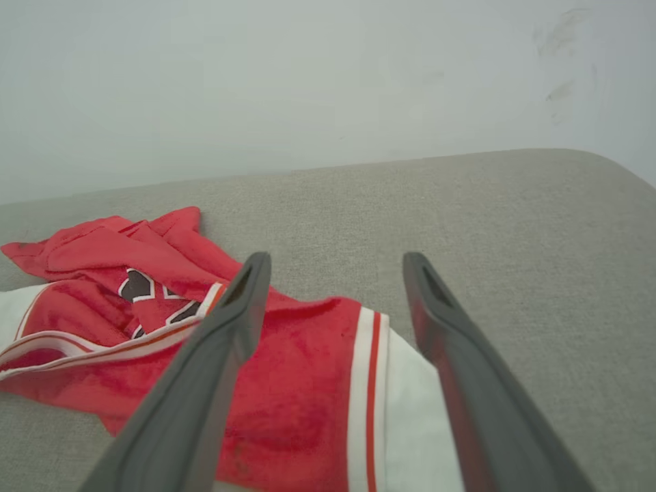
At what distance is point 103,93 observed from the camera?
57.4 centimetres

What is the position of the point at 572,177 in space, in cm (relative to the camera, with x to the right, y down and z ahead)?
(28.3, -8.0, 37.5)

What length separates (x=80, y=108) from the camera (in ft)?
1.940

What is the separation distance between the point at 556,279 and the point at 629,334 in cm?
5.9

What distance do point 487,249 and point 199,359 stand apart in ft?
0.905

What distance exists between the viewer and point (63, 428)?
0.694 feet

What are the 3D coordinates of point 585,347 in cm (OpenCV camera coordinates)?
(16.7, 6.6, 21.0)

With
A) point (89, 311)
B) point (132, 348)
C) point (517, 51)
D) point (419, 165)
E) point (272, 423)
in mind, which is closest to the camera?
point (272, 423)

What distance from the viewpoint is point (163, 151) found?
0.636 metres

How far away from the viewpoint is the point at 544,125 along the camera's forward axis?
0.578 m

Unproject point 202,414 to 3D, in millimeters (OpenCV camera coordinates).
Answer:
(-24, 32, 63)

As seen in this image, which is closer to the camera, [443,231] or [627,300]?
[627,300]

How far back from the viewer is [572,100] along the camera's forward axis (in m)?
0.549

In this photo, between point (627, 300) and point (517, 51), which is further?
point (517, 51)

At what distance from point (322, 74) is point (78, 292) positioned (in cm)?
47.4

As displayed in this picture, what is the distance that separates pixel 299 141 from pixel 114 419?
517 mm

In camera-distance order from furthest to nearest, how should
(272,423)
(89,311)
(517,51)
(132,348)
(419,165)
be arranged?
1. (517,51)
2. (419,165)
3. (89,311)
4. (132,348)
5. (272,423)

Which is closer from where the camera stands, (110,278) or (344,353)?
(344,353)

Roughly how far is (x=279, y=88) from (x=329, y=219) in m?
0.332

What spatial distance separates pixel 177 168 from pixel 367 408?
2.086 feet

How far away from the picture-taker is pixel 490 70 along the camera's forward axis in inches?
20.85

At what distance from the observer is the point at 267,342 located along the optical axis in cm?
18.4

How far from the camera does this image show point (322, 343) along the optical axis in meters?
0.174
